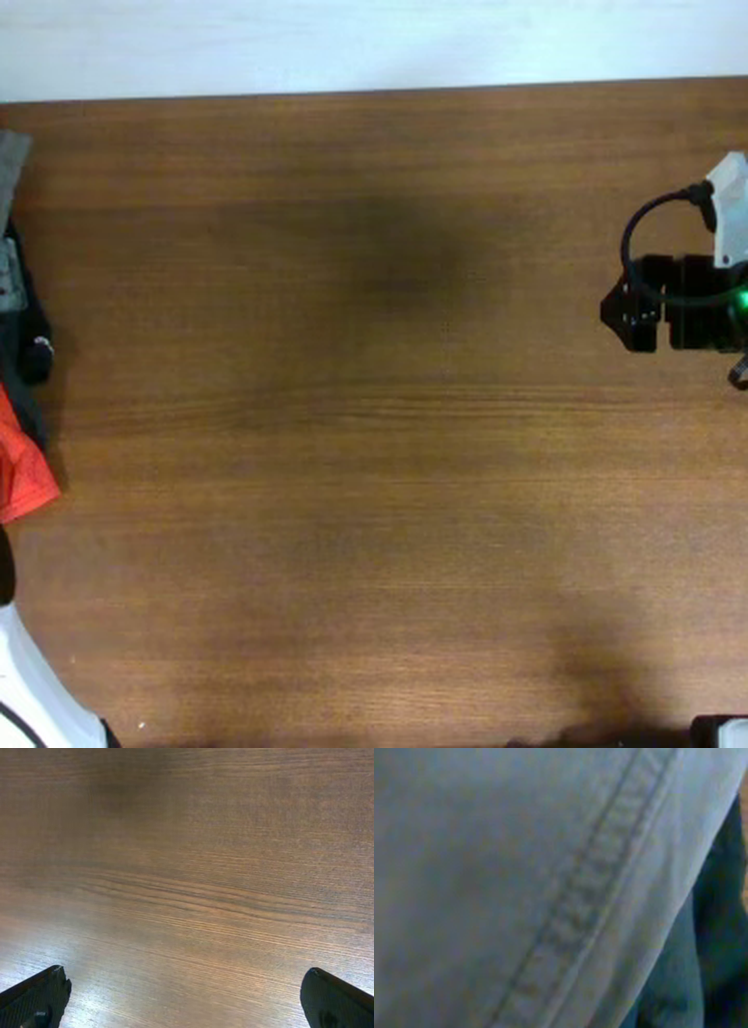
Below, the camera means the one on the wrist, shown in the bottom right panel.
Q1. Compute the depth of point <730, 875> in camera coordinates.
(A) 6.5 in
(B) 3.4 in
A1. (A)

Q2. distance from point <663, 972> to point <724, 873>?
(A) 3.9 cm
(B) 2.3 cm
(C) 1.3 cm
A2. (A)

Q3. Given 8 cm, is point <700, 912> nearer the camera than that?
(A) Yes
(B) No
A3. (B)

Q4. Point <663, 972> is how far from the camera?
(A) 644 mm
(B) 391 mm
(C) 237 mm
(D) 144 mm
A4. (D)

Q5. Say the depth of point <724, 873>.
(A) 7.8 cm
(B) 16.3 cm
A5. (B)

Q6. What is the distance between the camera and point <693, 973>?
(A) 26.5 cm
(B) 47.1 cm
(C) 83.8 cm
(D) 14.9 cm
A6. (D)

